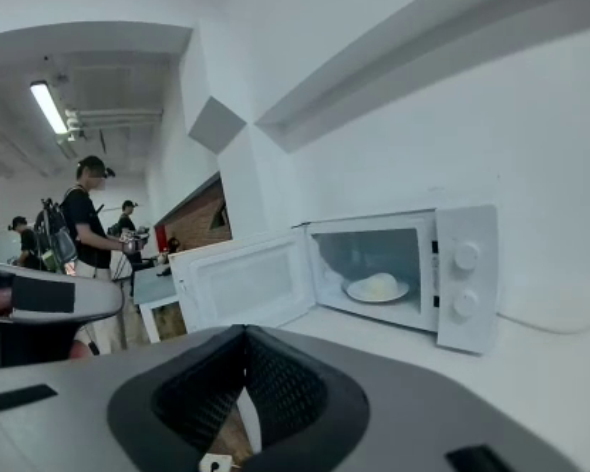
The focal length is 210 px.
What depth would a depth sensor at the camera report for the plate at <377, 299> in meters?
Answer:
0.503 m.
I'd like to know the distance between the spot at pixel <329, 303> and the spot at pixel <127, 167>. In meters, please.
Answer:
5.387 m.
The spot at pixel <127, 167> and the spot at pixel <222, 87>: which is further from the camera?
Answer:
The spot at pixel <127, 167>.
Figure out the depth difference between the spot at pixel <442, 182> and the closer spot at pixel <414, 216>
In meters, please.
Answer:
0.187 m.
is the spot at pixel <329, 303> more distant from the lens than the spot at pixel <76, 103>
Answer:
No.
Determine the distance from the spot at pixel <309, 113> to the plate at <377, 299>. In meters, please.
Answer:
0.777 m.
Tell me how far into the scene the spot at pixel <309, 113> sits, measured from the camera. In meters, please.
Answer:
0.858 m.
